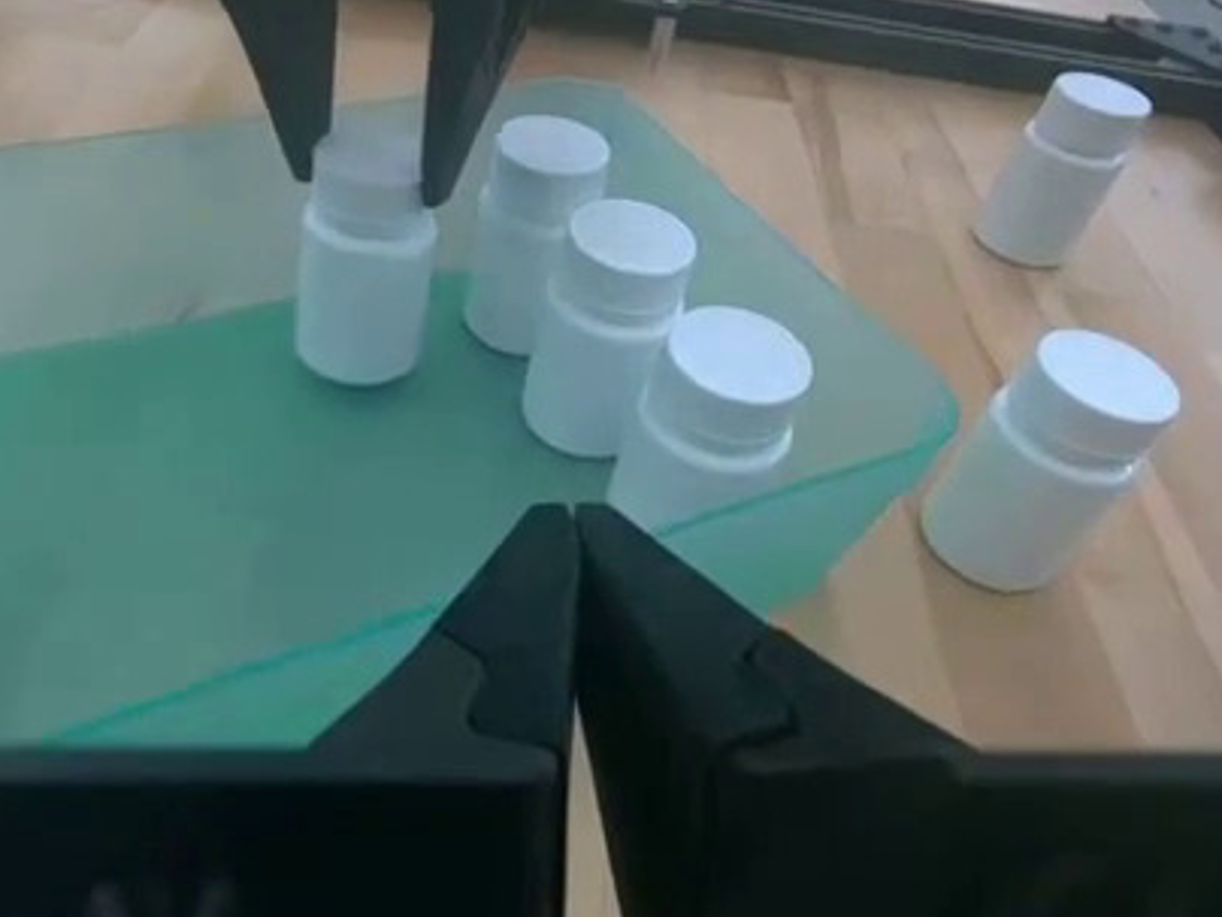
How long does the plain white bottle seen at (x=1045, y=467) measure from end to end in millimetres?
77mm
